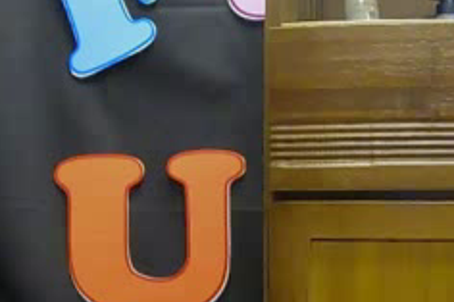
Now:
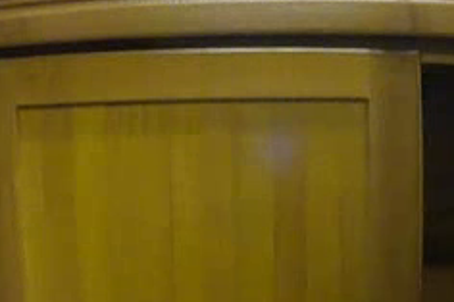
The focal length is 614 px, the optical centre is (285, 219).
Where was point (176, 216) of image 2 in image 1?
out of view
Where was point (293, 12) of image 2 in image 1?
out of view
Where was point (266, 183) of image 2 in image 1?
out of view
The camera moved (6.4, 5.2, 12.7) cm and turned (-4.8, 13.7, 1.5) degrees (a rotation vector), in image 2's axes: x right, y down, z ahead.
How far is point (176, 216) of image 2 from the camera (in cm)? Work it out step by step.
In image 1: out of view, so can't triangulate
Depth by eye ≈ 34.8 cm
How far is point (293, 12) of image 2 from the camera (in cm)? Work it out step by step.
In image 1: out of view, so can't triangulate
Depth by eye ≈ 33.0 cm
